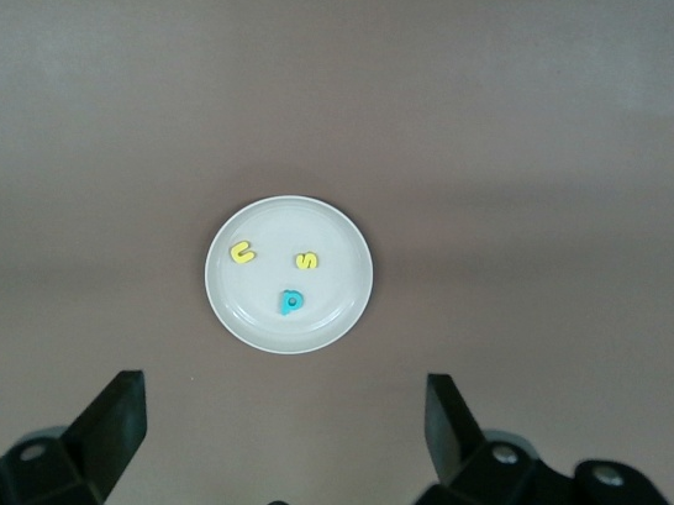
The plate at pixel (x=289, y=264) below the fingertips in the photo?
No.
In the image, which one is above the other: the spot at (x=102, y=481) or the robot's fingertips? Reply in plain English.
In the image, the robot's fingertips are above the spot at (x=102, y=481).
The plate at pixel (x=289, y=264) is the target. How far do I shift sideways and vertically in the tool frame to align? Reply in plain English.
Move the gripper 0.024 metres to the left and 0.054 metres down.
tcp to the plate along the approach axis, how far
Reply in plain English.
I'd say 0.413 metres.
